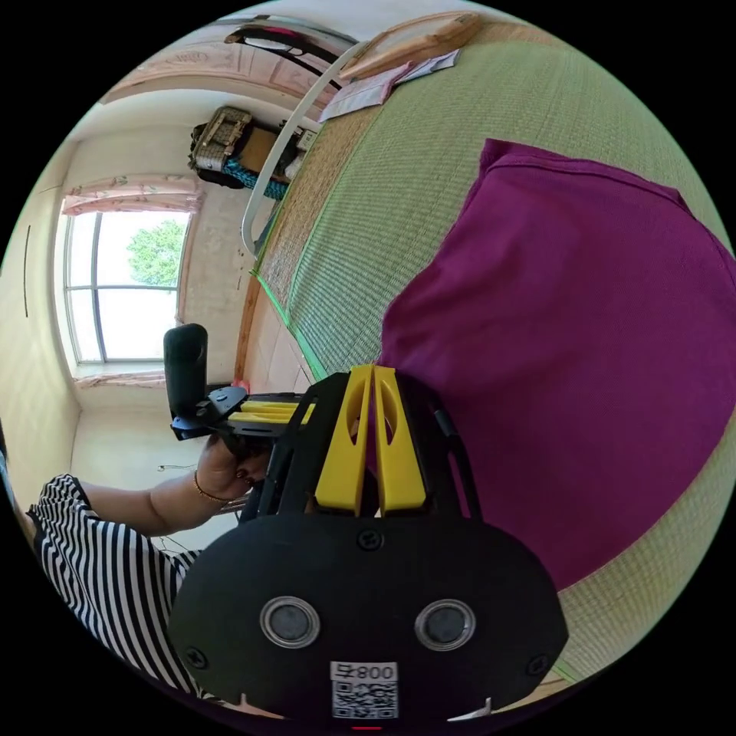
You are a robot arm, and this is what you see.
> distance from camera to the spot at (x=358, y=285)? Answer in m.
That's 0.24 m.
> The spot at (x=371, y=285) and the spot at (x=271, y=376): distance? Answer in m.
Close to 2.09 m.
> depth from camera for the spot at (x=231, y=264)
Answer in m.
Around 1.98 m.
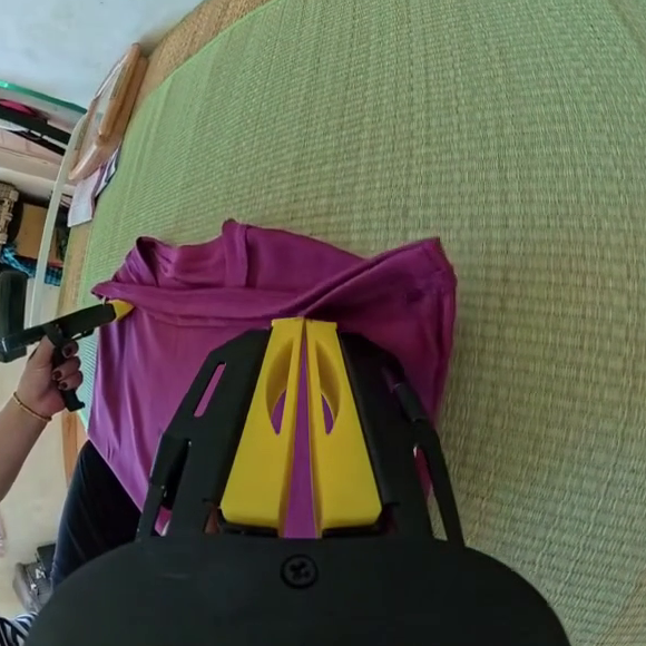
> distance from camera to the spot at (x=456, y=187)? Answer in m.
That's 0.17 m.
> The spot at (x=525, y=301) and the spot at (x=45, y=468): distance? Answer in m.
Close to 3.67 m.
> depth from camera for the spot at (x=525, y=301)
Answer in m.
Around 0.14 m.
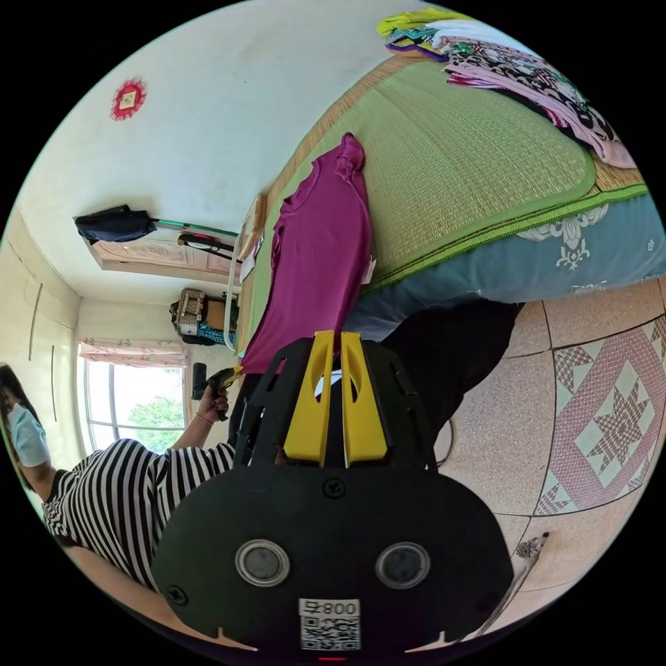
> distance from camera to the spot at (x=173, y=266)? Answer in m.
That's 1.61 m.
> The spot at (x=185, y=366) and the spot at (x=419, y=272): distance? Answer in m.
Close to 3.18 m.
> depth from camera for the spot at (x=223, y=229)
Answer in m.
Around 1.24 m.
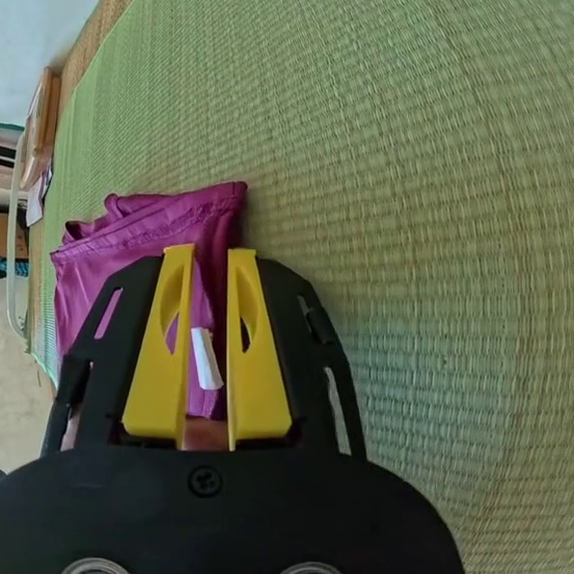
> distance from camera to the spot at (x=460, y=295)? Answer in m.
That's 0.11 m.
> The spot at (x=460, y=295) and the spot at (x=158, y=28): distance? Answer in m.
Close to 0.41 m.
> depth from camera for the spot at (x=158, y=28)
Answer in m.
Around 0.24 m.
